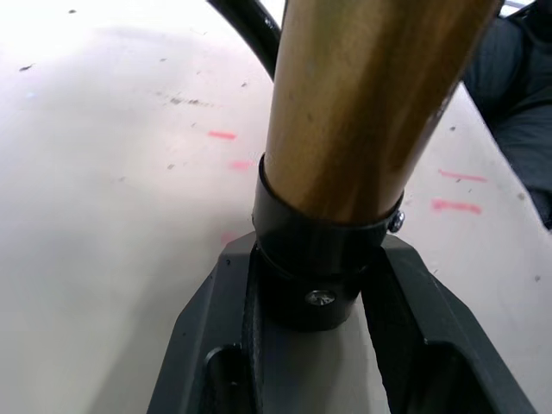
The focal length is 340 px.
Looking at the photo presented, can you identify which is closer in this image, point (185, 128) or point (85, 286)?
point (85, 286)

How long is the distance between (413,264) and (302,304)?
0.085ft

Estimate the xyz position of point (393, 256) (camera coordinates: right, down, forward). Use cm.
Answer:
(2.5, 1.0, 7.2)

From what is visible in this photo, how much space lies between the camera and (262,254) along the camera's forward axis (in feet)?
0.251

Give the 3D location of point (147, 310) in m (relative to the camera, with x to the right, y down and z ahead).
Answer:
(-0.033, 0.026, 0.087)

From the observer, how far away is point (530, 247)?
0.406 feet

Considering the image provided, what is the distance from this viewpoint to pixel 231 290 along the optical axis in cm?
6.5

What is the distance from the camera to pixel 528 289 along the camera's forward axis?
0.110 meters

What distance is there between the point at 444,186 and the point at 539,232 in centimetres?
3.8

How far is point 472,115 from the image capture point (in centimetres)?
18.4

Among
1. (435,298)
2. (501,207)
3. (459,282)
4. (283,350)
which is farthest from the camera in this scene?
(501,207)

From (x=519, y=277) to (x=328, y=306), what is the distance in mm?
78

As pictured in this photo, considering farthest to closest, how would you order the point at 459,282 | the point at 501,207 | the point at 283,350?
the point at 501,207
the point at 459,282
the point at 283,350

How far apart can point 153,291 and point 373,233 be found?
6.0 cm

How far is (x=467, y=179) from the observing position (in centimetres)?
14.7

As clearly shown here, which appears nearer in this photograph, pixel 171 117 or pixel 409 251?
pixel 409 251

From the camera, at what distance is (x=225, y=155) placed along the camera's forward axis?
0.131 metres

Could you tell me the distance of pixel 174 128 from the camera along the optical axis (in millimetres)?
139

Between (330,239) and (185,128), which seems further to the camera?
(185,128)

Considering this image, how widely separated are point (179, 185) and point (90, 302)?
47 millimetres

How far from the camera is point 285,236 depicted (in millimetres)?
67

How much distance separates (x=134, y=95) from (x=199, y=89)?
29mm

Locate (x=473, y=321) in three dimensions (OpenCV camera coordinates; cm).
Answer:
(3.6, 2.1, 6.2)
